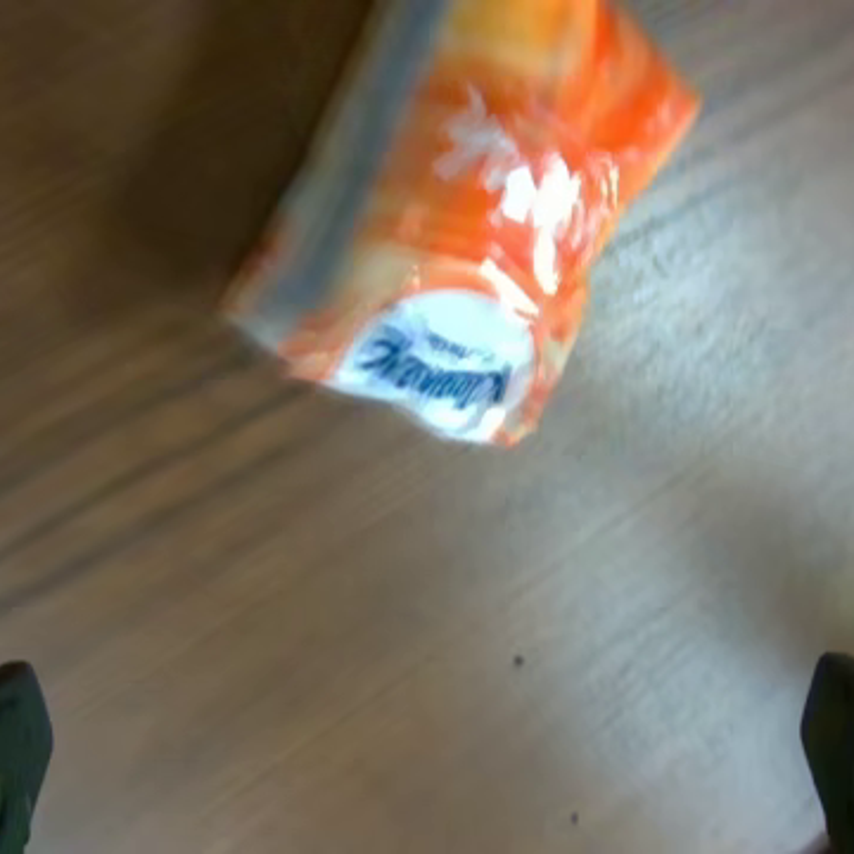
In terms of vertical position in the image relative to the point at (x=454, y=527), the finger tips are further down.
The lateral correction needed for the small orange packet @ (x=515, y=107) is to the right.
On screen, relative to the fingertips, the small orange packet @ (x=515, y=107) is higher.
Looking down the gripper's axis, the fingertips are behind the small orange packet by 5.1 cm.
